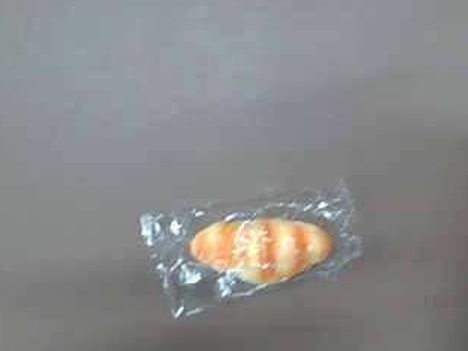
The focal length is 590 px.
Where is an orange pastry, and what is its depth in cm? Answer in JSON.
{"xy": [262, 249], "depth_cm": 53.8}
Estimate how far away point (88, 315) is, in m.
0.565
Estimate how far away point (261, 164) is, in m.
0.559
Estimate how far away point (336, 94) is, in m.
0.556
